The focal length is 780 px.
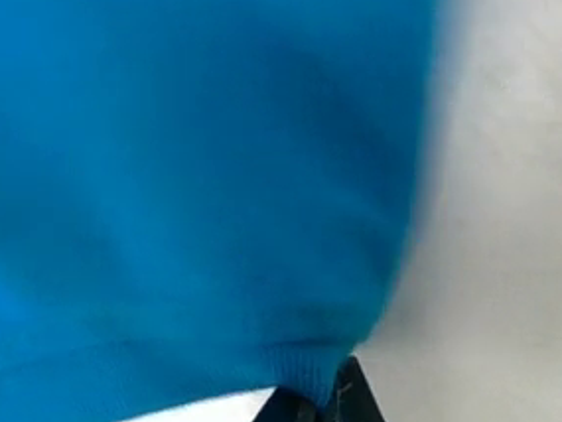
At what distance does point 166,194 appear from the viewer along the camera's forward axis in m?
0.165

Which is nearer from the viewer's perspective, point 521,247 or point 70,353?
point 521,247

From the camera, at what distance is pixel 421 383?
15.9cm

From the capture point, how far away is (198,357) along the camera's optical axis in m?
0.170

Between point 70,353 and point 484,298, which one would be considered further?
point 70,353

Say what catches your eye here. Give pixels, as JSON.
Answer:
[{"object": "ribbed hem", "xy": [302, 367]}]

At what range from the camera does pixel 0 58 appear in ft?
0.553

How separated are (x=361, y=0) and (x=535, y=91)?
0.124ft

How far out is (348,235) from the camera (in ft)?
0.523

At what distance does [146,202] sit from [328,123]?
0.136 ft

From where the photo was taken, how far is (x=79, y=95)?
16.6cm

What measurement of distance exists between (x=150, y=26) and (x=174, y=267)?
49mm

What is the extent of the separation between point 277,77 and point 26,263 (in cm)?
6.8

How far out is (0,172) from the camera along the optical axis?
0.562 feet

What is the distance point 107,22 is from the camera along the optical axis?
0.164 meters

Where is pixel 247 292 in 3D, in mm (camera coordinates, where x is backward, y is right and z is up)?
(-165, -7, -17)

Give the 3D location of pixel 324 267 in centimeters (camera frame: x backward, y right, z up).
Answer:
(-16.1, 0.9, -1.2)
